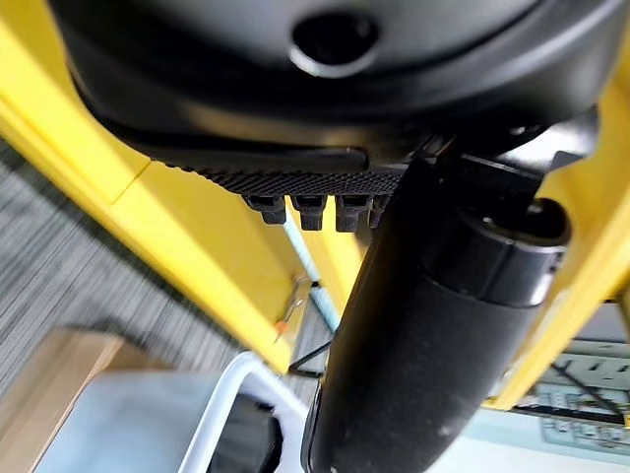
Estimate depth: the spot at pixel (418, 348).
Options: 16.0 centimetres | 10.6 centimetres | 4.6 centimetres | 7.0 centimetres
7.0 centimetres
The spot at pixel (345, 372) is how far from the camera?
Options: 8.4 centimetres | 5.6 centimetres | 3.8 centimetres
8.4 centimetres
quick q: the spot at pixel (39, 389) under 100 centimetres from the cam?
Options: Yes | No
Yes
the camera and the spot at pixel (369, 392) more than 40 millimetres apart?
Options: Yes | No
Yes
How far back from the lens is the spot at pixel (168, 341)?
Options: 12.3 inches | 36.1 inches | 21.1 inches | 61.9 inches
36.1 inches
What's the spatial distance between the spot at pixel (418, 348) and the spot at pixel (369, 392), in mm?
20 millimetres
